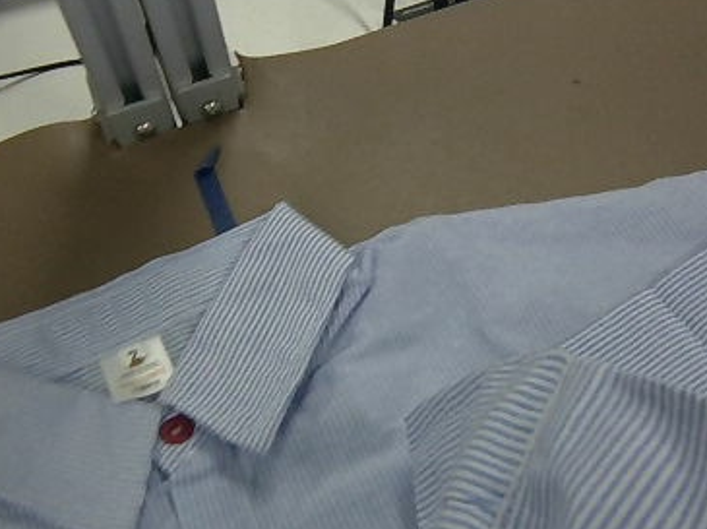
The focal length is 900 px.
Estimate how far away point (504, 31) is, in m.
0.460
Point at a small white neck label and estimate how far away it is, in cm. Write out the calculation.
Pixel: (136, 371)
Opposite edges: (108, 382), (169, 358)
Size in the image = √((169 - 108)² + (382 - 358)²) = 66 px
Actual size ≈ 2.5 cm
Distance = focal length · actual size / size in the image = 900 · 2.5 / 66 = 34.1 cm
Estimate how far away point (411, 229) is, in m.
0.385
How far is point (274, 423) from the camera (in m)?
0.325
